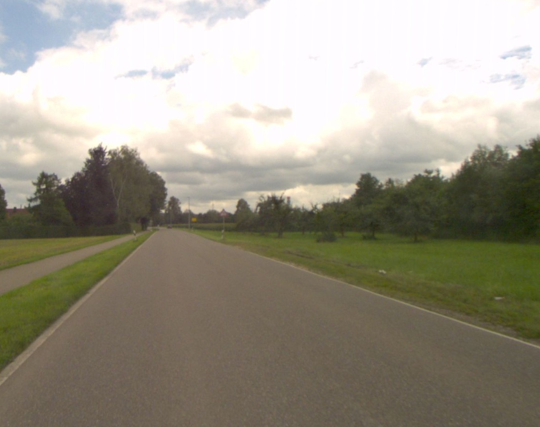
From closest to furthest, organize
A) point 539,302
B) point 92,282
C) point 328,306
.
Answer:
point 328,306
point 539,302
point 92,282

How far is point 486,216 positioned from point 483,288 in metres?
57.8

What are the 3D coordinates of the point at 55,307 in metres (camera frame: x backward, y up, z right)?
(-7.90, -1.78, -4.09)

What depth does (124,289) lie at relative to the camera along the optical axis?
10.7 meters

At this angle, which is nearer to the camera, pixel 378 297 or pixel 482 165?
pixel 378 297

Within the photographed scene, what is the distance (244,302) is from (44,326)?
424cm

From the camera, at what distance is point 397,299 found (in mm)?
11369

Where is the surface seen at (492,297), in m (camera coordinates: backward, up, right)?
(-11.05, -1.80, 4.47)

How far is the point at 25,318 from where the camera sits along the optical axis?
280 inches

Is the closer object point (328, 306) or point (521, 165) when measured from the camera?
point (328, 306)

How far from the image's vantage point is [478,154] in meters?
65.6

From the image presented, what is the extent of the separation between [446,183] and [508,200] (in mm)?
29689

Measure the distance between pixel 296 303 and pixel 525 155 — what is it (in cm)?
5155

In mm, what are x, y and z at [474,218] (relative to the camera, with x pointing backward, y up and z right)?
(-63847, -748, 23718)

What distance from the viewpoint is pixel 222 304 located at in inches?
365

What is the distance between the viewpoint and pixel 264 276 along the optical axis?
14.5 metres

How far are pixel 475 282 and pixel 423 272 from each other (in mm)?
2112

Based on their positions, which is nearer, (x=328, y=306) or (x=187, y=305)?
(x=187, y=305)

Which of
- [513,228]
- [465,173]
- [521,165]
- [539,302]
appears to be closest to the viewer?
[539,302]

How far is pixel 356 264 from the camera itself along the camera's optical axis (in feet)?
59.9

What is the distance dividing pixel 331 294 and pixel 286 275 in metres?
3.98

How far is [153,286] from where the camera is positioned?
11191 millimetres

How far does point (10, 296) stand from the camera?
10.7m
